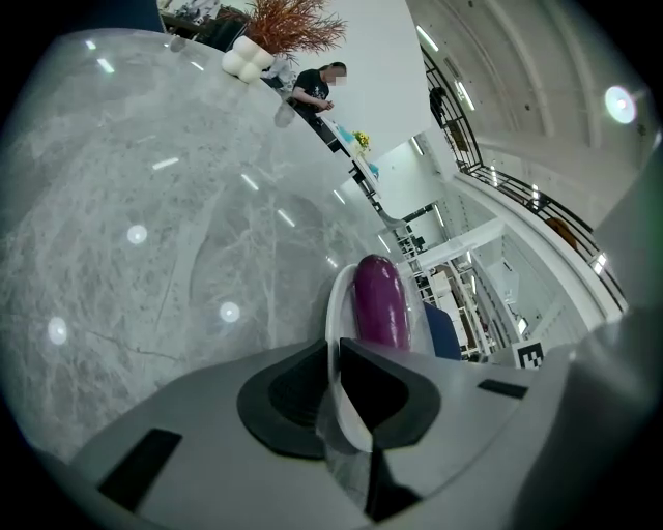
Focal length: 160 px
State how much farther from the camera the surface at (435, 224) is than the surface at (279, 295). Give it in metres.
5.15m
Give me the depth of the surface at (223, 334). Give it in metres.
0.06m
distance camera the surface at (308, 119)
Give it in metres.
1.24m
Based on this photo, what's the distance between the surface at (435, 224) and the surface at (343, 145), in metres?
5.76m
Camera distance of the surface at (343, 145), in metres?
0.93m
